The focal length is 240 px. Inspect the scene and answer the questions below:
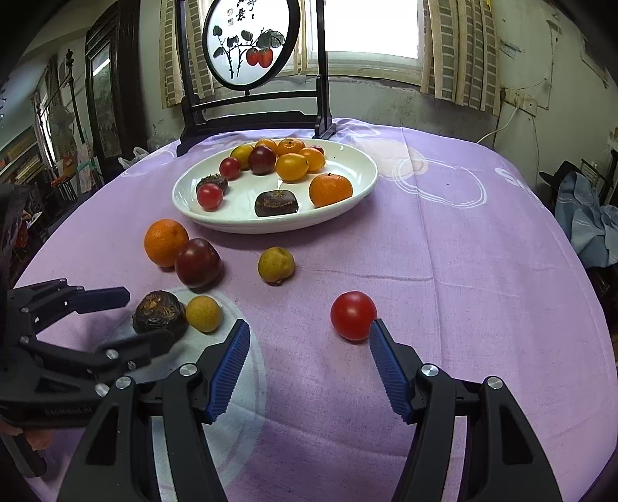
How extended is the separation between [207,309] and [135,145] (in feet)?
5.414

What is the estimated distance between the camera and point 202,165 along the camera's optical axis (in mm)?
309

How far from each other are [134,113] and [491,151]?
5.942 feet

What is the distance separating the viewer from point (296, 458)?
9.6cm

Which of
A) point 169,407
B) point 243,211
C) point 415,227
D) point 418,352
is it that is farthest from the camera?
point 243,211

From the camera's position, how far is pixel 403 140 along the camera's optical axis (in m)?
0.399

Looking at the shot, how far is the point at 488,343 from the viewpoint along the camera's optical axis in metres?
0.130

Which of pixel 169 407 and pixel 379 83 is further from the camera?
pixel 379 83

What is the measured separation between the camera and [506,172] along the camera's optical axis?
0.322 m

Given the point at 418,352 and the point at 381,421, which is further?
the point at 418,352

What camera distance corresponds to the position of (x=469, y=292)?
16.4 cm

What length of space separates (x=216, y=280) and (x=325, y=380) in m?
0.119

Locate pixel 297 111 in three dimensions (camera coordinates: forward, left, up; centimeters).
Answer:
(41.9, 2.6, 31.1)

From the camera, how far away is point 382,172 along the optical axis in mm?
316

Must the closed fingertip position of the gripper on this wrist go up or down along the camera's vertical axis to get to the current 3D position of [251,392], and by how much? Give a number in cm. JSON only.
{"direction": "down", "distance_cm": 4.1}

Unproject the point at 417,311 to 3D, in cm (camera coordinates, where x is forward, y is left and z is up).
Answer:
(15.9, -7.8, -3.5)

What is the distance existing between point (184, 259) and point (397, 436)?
18.7 centimetres

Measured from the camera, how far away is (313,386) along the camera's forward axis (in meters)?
0.127

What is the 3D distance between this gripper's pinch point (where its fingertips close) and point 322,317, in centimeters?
3.4

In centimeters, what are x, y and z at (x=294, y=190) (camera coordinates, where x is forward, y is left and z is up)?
(27.8, 2.0, 8.7)

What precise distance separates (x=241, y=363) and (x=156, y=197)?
1.091 ft

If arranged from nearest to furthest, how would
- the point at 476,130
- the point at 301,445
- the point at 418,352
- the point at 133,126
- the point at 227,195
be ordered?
the point at 301,445 → the point at 418,352 → the point at 227,195 → the point at 476,130 → the point at 133,126

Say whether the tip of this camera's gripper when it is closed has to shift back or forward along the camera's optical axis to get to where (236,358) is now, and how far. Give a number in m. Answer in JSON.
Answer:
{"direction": "back", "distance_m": 0.033}

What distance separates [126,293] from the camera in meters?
0.158

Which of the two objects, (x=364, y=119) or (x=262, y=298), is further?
(x=364, y=119)

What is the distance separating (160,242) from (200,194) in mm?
85

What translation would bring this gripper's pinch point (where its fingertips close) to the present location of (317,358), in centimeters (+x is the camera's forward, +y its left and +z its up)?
(1.2, -0.3, -2.3)
